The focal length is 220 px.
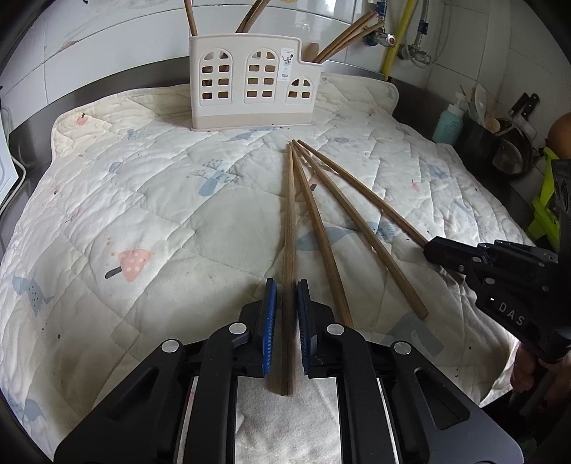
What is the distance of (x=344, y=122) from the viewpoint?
0.37 m

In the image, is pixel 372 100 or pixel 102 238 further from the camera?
pixel 372 100

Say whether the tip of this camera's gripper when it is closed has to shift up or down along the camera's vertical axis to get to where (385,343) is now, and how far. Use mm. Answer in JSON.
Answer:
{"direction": "down", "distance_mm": 31}

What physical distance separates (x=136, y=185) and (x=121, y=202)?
26 millimetres

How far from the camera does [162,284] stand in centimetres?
11.6

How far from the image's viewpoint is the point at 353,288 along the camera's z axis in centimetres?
13.3

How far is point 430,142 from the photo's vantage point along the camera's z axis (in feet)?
1.25

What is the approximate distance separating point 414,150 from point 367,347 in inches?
14.93

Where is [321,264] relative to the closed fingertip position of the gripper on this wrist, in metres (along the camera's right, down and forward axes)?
(0.022, -0.013, 0.013)

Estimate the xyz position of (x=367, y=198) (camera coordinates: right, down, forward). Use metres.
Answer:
(0.076, -0.031, 0.201)

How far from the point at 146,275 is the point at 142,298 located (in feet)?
0.05

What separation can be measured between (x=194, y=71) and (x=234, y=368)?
313 millimetres

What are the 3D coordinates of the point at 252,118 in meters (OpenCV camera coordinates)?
(-0.052, -0.163, 0.287)

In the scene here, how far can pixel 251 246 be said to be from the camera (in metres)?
0.15

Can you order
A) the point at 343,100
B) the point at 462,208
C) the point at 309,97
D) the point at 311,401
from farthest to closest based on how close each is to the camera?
the point at 343,100 → the point at 309,97 → the point at 462,208 → the point at 311,401

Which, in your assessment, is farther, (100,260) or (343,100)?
(343,100)

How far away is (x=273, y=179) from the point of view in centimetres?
20.3

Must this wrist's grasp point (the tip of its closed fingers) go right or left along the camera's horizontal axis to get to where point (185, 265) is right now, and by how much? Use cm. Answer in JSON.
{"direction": "left", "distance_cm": 6.5}

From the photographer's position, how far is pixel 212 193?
0.590 feet

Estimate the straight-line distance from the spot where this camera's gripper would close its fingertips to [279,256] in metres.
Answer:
0.02

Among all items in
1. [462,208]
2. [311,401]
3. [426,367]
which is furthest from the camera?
[462,208]

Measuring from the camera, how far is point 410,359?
0.06 meters

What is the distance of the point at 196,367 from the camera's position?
0.198 ft

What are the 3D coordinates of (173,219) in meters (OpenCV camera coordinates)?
(-0.088, -0.009, 0.153)

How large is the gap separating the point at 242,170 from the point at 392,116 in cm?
48.4

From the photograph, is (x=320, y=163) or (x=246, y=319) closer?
(x=246, y=319)

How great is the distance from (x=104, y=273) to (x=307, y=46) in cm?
40.2
